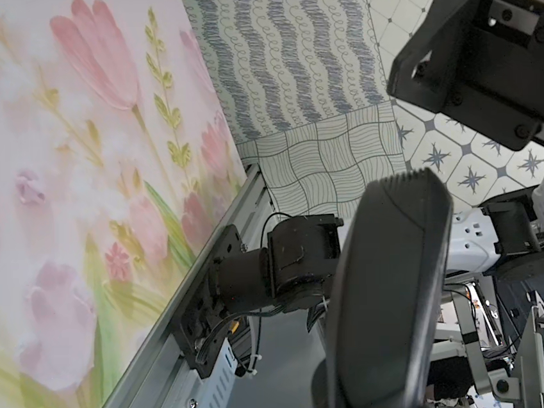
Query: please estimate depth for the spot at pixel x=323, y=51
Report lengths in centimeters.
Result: 72.2
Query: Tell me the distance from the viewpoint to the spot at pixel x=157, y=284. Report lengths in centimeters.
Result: 44.0
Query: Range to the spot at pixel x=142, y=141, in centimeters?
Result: 47.6
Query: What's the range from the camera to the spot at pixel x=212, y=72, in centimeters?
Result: 77.6
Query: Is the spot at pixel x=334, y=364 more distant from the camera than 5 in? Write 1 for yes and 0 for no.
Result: 0
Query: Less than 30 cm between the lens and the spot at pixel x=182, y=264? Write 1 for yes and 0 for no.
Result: 0
